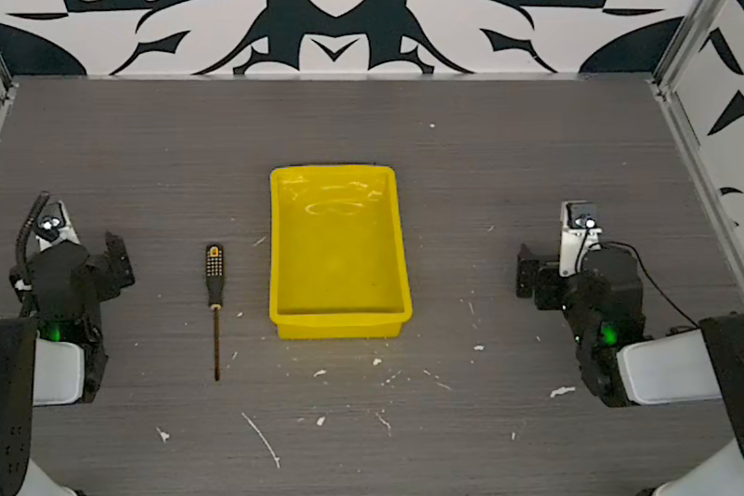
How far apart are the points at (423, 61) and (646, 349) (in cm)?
70.1
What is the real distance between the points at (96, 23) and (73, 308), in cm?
61.0
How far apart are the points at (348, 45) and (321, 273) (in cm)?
41.9
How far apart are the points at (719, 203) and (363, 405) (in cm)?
68.4
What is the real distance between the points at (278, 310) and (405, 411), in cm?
20.0
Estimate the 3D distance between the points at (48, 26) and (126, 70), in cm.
15.1
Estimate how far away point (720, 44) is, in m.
1.14
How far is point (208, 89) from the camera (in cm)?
126.5
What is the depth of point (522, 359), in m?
0.92
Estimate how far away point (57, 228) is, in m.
0.82
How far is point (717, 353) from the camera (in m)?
0.52
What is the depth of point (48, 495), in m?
0.62
